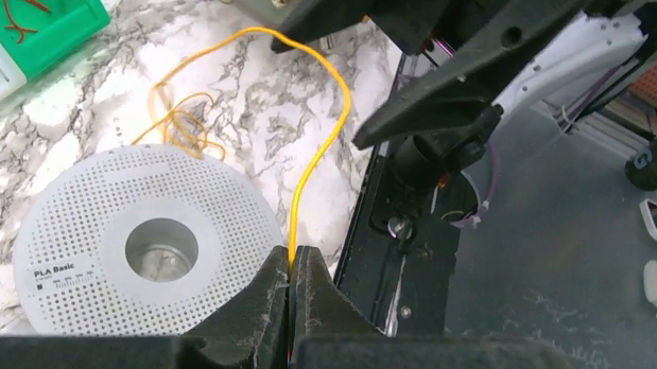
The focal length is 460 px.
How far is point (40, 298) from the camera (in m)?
0.310
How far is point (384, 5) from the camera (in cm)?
26.3
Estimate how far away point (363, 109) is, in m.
0.618
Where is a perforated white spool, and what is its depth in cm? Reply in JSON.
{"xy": [135, 185], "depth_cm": 37.7}
